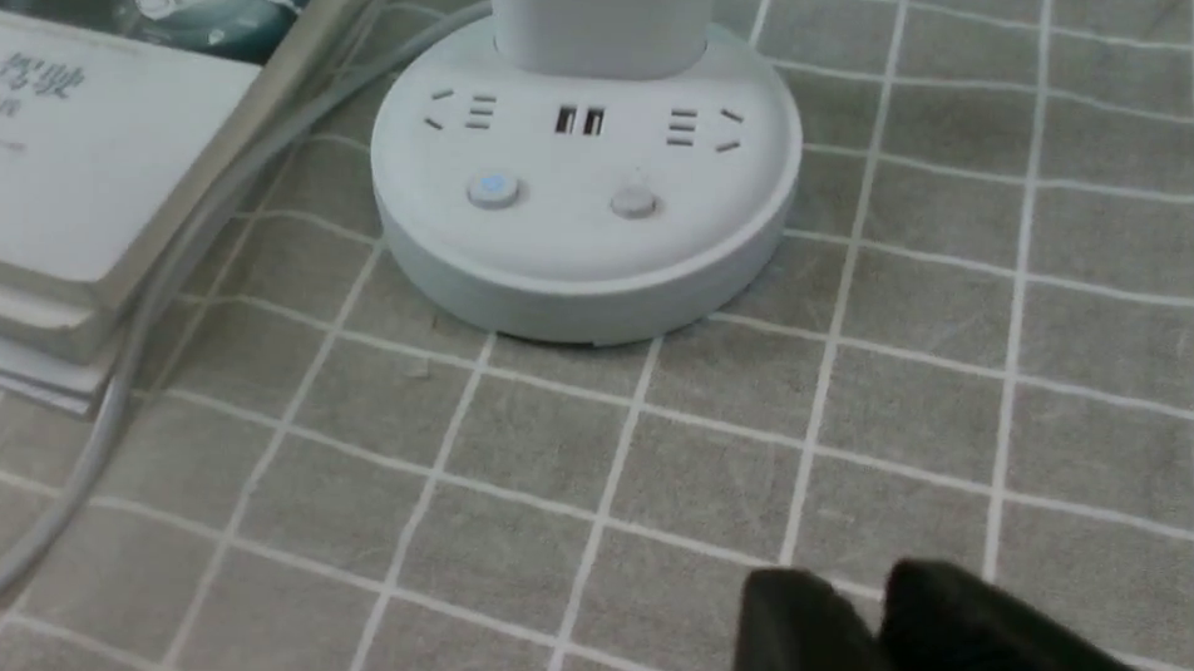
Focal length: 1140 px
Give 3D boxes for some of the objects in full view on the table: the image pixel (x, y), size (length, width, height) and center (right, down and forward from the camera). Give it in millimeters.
- white round device: [521, 203], [129, 111, 32], [-7, -49, 367] mm

